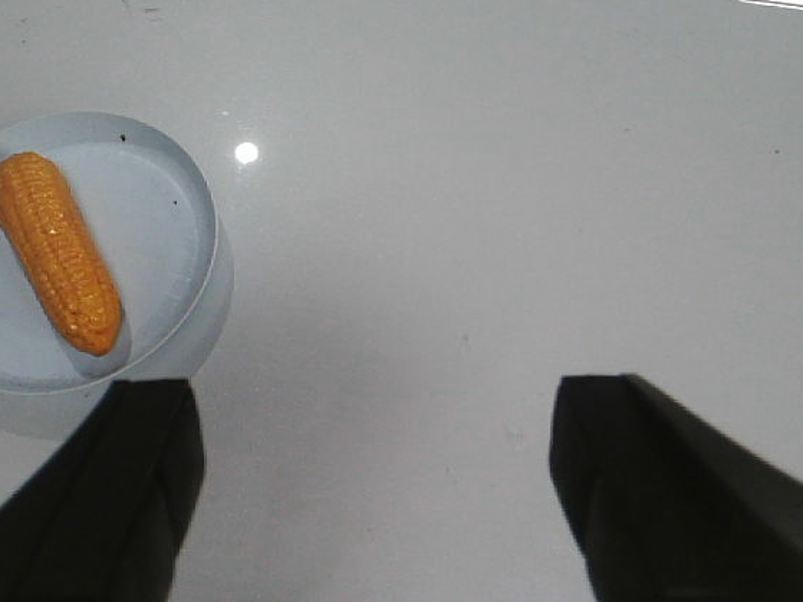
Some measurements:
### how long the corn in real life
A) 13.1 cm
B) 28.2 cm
A)

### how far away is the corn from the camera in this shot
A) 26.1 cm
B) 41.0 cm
B)

